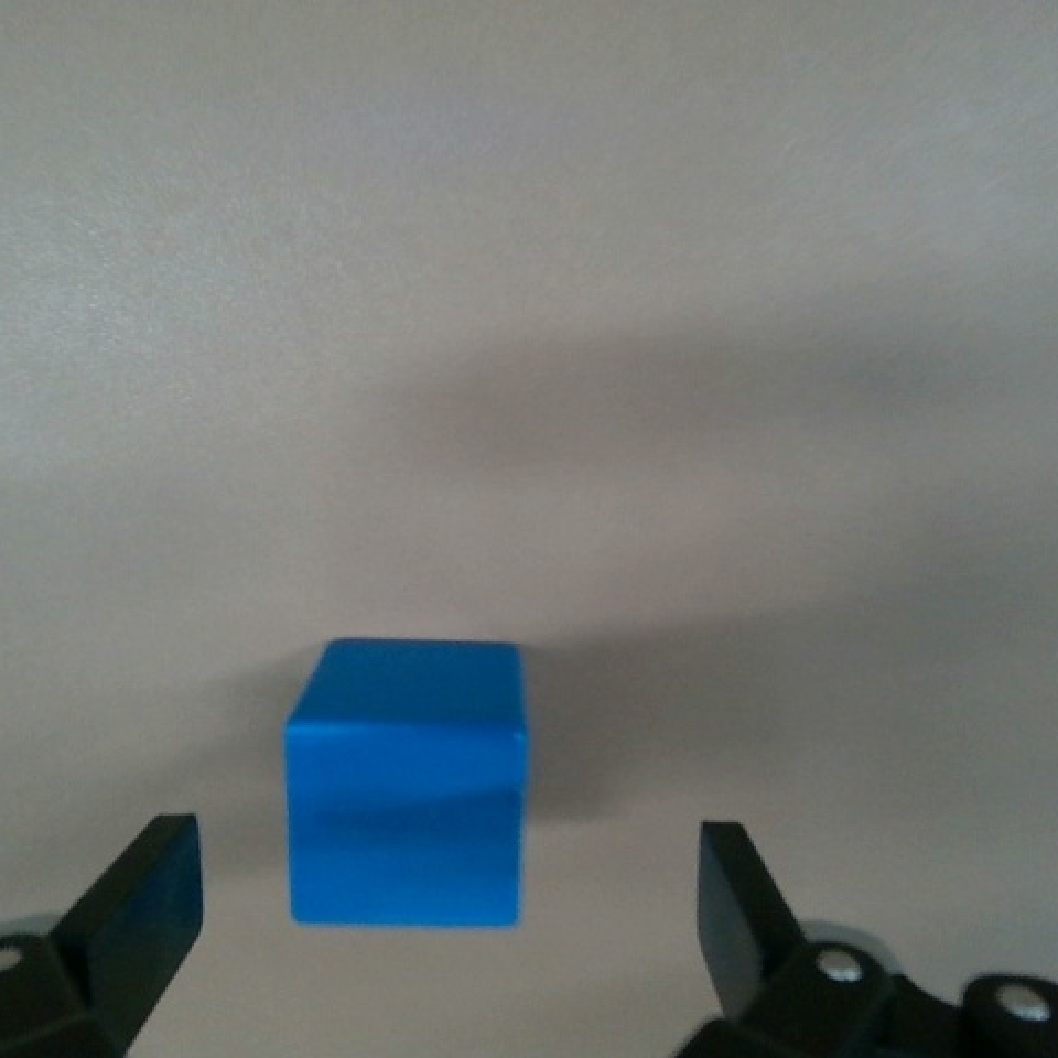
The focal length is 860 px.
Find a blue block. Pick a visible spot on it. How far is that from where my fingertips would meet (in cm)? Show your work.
Where the fingertips would meet: at (458, 843), depth ≈ 16.4 cm
Blue block: at (411, 812), depth ≈ 17.9 cm
Forward = object depth - fingertip depth = 17.9 - 16.4 = 1.5 cm
Right of the fingertips ≈ -1.1 cm
Down from the fingertips ≈ -0.1 cm
Straight-line distance = √(forward² + right² + down²) = √(1.5² + (-1.1)² + (-0.1)²) = 1.9 cm
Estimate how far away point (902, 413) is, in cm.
21.0
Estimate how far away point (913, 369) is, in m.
0.207
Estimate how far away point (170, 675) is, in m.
0.221
